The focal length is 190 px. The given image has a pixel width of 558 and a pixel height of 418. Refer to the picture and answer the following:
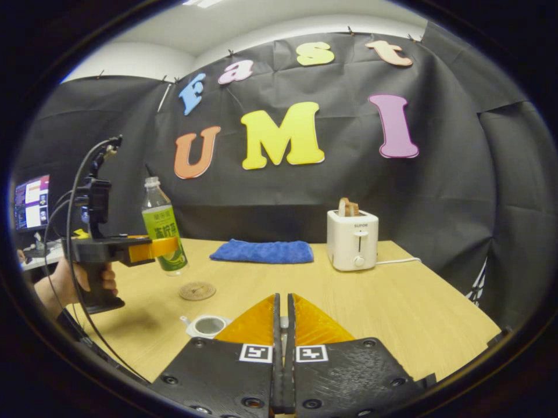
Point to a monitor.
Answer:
[29, 201]

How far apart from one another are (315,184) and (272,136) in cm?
30.1

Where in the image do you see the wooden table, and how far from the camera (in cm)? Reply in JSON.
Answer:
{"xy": [425, 313], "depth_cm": 19.9}

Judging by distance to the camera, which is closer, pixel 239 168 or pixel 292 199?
pixel 292 199

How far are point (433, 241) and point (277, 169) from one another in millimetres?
722

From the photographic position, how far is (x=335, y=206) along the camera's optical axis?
663mm

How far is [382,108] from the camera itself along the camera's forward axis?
50.5cm

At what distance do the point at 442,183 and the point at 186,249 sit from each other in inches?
41.75

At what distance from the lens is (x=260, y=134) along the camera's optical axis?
0.745 m

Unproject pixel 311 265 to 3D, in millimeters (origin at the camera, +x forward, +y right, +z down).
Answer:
(529, 96, 192)

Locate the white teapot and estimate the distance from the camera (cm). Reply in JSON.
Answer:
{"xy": [205, 325], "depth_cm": 19.2}

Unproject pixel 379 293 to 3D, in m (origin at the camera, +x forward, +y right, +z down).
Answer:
(0.318, 0.217, 0.208)

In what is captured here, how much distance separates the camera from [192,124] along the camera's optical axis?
2.884 ft

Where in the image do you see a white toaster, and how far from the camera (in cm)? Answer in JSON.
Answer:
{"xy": [353, 240], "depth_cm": 44.1}

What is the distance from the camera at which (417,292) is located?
27.7 centimetres

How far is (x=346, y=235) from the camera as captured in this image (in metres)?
0.448

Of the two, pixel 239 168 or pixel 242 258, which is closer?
pixel 242 258

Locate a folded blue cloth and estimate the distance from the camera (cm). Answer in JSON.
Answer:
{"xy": [262, 251], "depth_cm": 63.1}

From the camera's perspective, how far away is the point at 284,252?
0.613 metres

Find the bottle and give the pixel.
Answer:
(163, 231)

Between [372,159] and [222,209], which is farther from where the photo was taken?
[222,209]

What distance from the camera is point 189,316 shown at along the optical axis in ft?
0.884

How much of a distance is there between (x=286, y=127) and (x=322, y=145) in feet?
0.596
